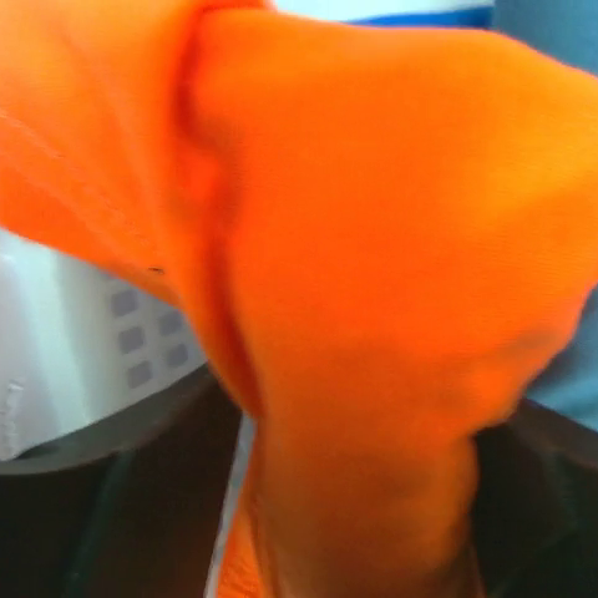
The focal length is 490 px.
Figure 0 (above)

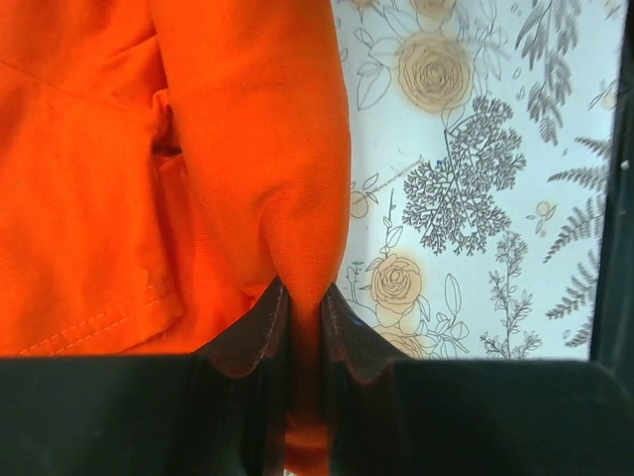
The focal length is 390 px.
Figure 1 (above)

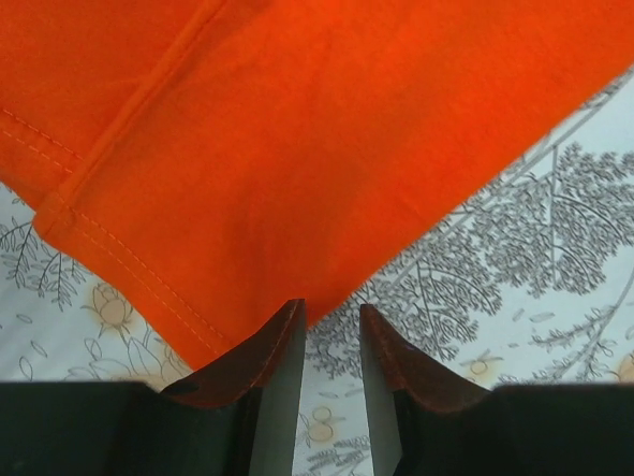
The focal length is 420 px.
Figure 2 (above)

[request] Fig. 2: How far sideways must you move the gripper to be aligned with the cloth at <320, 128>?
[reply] Left 0.3 cm.
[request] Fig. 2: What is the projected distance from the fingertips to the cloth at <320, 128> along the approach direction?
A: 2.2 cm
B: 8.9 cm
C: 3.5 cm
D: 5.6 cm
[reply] C
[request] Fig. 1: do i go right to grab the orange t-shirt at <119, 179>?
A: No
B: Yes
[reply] A
